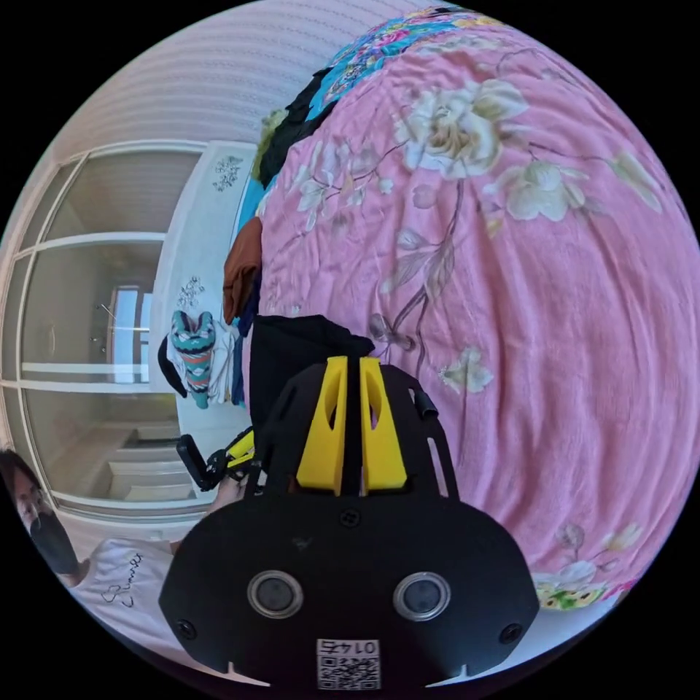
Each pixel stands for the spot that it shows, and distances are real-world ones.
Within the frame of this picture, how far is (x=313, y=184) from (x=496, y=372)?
0.482 metres

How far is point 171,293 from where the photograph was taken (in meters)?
1.089

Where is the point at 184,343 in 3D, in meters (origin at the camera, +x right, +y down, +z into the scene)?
(-0.666, -0.050, 0.684)

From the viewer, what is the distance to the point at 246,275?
621 millimetres

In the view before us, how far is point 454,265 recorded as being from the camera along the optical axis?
0.156 m

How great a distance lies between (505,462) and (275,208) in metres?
0.798

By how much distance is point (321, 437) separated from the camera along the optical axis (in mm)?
71

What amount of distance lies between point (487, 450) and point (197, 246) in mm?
1828

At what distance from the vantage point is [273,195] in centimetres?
60.8

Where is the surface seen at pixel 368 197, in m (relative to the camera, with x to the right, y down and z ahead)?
(0.032, -0.232, 0.246)

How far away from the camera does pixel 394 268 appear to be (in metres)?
0.214

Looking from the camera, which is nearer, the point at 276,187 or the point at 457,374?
the point at 457,374

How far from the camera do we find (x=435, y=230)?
0.170 metres

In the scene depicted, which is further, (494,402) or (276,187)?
(276,187)

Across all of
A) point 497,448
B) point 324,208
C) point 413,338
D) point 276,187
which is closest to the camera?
point 497,448

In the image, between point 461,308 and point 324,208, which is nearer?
point 461,308

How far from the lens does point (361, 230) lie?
26.0 centimetres

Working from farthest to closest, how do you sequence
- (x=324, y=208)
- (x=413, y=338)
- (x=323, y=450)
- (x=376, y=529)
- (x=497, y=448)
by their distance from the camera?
(x=324, y=208), (x=413, y=338), (x=497, y=448), (x=323, y=450), (x=376, y=529)

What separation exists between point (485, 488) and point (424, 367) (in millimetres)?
128

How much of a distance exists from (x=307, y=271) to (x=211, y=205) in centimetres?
163.2

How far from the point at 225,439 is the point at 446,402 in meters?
1.880

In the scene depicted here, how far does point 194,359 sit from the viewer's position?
0.725m

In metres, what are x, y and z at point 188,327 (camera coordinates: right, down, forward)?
(-0.720, -0.131, 0.761)
